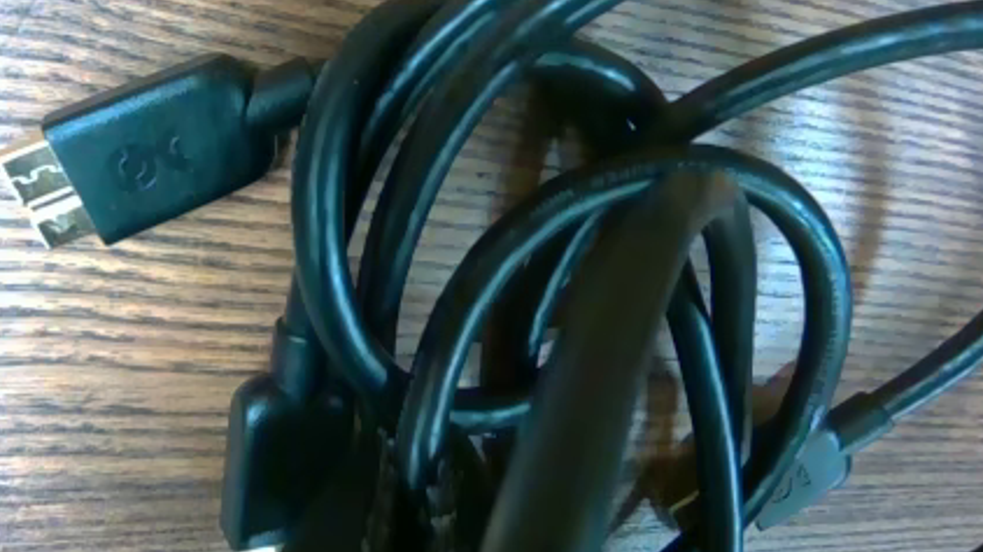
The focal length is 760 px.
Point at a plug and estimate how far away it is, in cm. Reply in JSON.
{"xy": [150, 150], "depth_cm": 8.3}
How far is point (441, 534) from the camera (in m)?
0.07
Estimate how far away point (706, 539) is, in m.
0.11
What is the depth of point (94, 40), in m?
0.08
